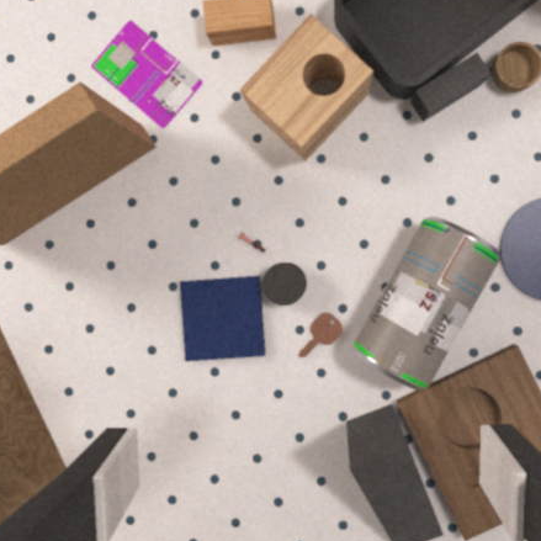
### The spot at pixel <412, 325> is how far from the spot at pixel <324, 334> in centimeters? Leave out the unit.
9.1

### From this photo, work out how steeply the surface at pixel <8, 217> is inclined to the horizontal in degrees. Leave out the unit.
90

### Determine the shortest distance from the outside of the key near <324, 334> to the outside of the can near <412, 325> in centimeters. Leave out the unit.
1.9

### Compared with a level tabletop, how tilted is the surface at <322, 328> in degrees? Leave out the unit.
0

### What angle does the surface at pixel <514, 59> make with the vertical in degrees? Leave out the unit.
89

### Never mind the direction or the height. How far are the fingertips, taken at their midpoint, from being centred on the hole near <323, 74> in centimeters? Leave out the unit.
19.1

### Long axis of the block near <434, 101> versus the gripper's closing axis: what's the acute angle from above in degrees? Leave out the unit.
31

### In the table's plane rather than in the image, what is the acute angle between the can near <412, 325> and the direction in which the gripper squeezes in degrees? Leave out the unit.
60

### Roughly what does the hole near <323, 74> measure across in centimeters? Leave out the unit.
3.2

